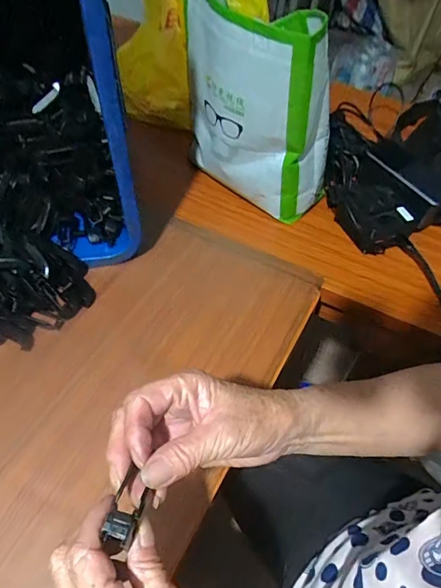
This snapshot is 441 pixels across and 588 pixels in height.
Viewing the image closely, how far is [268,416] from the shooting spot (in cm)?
27.4

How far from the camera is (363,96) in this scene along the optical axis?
90.3 cm

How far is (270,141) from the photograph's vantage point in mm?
528

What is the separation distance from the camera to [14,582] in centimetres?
33.8

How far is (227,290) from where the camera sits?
1.751 ft

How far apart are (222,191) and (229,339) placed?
0.267 m

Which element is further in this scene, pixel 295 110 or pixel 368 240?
pixel 368 240

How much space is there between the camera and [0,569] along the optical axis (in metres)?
0.345

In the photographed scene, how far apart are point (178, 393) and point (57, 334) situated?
26.8cm

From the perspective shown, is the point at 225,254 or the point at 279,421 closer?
the point at 279,421

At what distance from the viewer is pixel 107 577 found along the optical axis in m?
0.212

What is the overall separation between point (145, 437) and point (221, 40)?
16.62 inches

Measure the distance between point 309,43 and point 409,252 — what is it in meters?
0.298

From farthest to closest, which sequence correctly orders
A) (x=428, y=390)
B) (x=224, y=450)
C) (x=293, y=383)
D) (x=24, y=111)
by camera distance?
1. (x=293, y=383)
2. (x=24, y=111)
3. (x=428, y=390)
4. (x=224, y=450)

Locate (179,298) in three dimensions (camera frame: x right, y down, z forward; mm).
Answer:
(-50, 8, 527)

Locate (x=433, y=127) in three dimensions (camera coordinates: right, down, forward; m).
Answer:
(0.369, -0.285, 0.783)

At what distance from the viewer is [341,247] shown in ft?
1.978

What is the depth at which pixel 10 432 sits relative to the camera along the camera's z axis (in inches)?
16.48

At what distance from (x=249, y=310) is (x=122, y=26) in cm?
75.0

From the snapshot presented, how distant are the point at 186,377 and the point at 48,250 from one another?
0.319 meters

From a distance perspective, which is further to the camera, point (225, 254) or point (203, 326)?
point (225, 254)

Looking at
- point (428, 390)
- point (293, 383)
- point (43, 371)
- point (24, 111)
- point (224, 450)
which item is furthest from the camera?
point (293, 383)

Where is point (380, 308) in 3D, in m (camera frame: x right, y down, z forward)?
(0.202, 0.019, 0.547)
